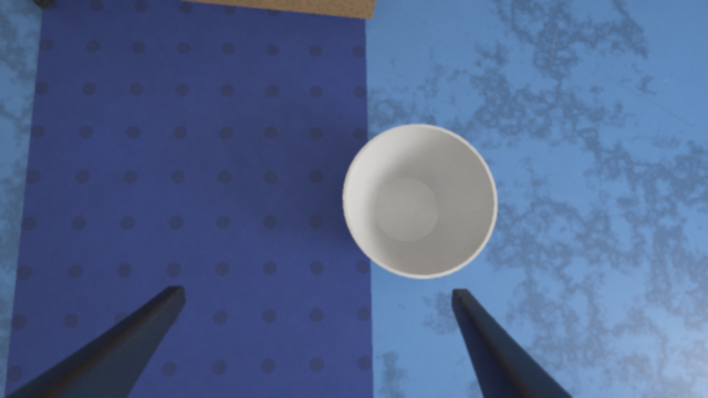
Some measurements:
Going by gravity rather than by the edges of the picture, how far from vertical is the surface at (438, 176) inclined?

32°

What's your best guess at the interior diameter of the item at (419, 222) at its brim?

8 centimeters

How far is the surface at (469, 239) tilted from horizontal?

67°

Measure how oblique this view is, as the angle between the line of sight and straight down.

10°

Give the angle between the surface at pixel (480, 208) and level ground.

68°

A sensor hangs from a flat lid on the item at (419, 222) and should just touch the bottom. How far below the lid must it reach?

4 centimeters

